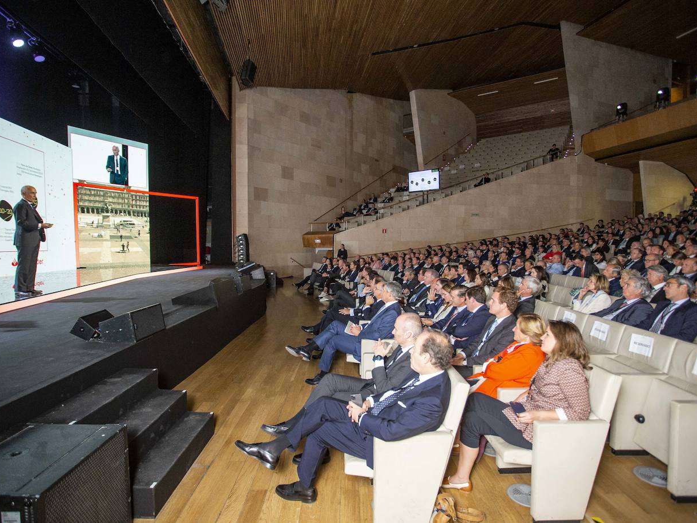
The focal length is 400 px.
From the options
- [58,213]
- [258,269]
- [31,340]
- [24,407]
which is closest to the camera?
[24,407]

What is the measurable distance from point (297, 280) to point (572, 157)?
10.1 meters

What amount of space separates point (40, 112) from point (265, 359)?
4.35m

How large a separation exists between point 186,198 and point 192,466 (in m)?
9.54

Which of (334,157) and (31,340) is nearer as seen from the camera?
(31,340)

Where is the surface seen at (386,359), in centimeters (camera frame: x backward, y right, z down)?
(-281, 27, 69)

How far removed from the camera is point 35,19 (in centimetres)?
363

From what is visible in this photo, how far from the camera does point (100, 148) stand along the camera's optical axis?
6799 mm

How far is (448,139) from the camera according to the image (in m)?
16.9

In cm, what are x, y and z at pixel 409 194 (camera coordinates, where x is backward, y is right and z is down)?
(-1465, 222, -247)

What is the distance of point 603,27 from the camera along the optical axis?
38.5 feet

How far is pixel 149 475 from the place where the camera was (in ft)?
6.64

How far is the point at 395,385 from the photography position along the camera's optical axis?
2251 millimetres

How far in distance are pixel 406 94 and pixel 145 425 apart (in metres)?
16.9

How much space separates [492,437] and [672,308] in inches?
81.3

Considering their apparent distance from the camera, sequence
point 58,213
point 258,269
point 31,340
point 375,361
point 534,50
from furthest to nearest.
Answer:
point 534,50 > point 258,269 > point 58,213 > point 31,340 > point 375,361

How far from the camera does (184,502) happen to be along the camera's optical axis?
2.07 meters

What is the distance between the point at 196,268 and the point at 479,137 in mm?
15888

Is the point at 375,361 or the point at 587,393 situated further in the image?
the point at 375,361

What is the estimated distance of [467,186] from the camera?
1377 centimetres

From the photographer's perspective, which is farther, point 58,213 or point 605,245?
point 605,245

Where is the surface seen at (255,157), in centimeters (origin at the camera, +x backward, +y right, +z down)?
(-1230, -288, -320)

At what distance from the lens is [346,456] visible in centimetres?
208
